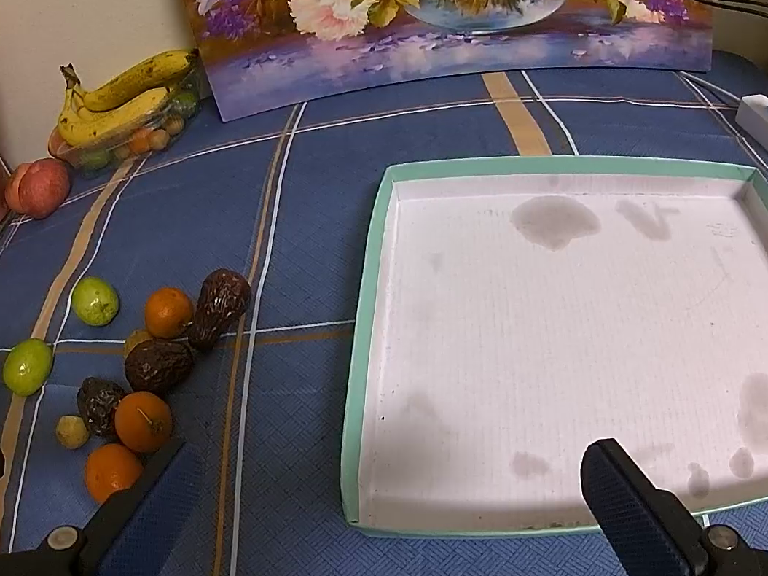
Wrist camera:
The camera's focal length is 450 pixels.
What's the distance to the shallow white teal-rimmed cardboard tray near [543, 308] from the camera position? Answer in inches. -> Around 9.6 in.
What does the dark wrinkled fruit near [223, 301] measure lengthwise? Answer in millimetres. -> Around 54 mm.
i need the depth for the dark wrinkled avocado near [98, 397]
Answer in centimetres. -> Around 23.2 cm.
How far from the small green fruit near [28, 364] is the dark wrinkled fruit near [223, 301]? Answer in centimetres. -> Around 18.7 cm.
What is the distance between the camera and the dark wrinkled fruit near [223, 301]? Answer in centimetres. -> Around 26.7 cm.
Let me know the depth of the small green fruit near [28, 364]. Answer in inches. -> Around 10.5 in.
